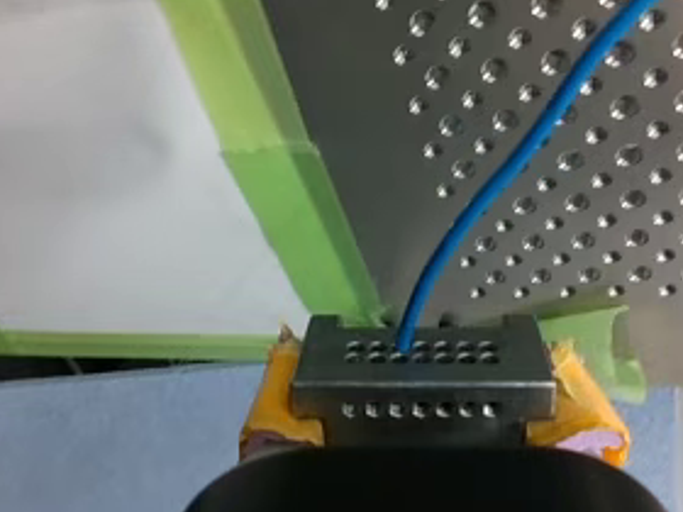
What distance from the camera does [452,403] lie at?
109 mm

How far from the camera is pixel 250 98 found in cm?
29.1

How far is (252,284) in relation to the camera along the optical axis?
0.382 meters

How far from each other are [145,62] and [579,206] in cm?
17.8

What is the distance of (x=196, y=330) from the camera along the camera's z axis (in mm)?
435

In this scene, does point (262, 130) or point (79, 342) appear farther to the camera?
point (79, 342)

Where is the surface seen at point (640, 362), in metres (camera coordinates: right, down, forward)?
(0.140, 0.050, 0.334)

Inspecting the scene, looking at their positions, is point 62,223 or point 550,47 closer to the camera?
point 550,47

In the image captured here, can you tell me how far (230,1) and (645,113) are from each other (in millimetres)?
147

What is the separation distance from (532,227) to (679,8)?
0.341 ft

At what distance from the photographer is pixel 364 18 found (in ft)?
0.816

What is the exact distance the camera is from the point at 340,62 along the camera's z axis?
265mm

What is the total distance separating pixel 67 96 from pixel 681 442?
398mm

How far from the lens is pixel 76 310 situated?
460mm

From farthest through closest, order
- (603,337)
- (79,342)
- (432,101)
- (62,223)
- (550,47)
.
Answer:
(79,342) > (62,223) > (603,337) > (432,101) > (550,47)

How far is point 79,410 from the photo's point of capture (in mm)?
491

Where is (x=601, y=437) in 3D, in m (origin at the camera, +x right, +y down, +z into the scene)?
(0.040, 0.028, 0.110)
